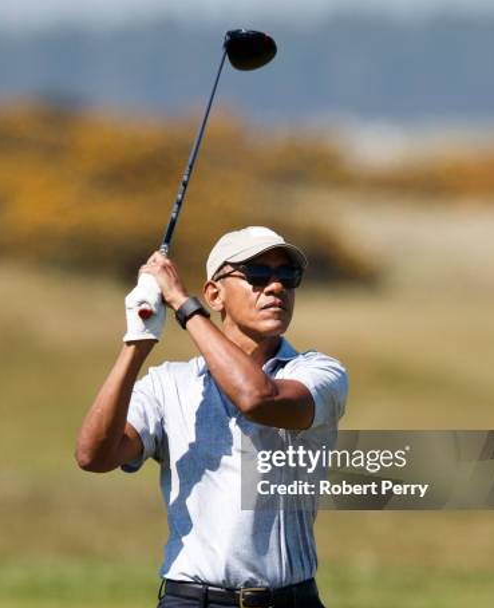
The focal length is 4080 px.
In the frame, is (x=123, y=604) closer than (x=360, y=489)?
No

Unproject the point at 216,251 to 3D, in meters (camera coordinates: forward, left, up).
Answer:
(11.93, 0.09, 0.15)

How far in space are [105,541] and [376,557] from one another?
3.74 m

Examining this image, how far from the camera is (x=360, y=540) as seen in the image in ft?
186

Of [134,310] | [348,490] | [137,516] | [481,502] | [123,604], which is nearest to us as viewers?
[134,310]

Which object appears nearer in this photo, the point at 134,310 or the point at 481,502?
the point at 134,310

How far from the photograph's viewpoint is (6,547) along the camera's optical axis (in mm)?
52351

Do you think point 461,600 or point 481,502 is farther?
point 461,600

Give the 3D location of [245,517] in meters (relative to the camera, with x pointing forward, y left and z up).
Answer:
(11.46, 0.00, -0.60)

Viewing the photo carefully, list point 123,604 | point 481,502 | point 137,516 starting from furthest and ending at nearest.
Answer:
1. point 137,516
2. point 123,604
3. point 481,502

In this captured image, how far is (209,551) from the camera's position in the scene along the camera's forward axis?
37.8 feet

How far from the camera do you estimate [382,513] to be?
63355 millimetres

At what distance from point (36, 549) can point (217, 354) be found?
40958 mm

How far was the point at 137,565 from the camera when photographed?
45.8m

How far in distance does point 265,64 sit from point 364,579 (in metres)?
28.4

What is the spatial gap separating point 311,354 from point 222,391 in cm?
76

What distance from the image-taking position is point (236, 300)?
11868 mm

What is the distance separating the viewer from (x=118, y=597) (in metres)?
36.4

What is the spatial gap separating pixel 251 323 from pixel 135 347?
684mm

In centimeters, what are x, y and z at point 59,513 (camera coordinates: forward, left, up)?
(5692, 261, -292)

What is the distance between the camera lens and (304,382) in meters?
11.6

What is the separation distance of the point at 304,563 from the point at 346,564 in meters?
36.3

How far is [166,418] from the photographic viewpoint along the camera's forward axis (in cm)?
1179
